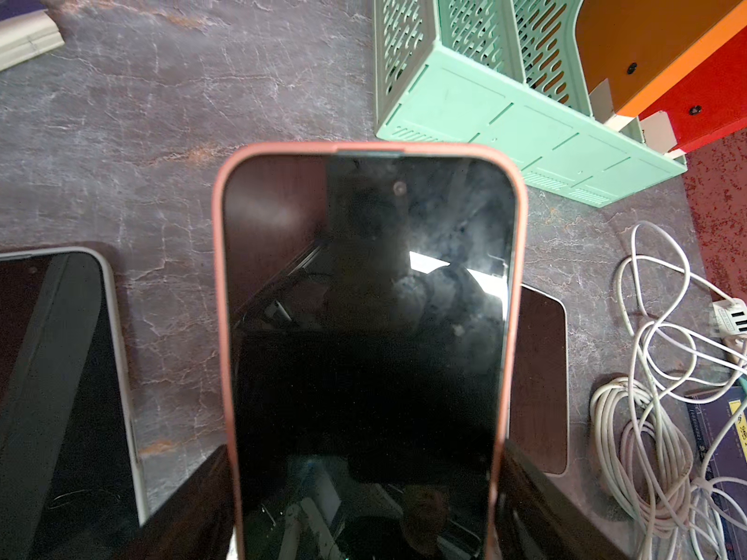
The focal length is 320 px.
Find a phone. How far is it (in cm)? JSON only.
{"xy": [372, 238], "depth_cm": 7.7}
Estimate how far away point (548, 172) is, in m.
0.33
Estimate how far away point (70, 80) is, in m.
0.19
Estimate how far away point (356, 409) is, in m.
0.08
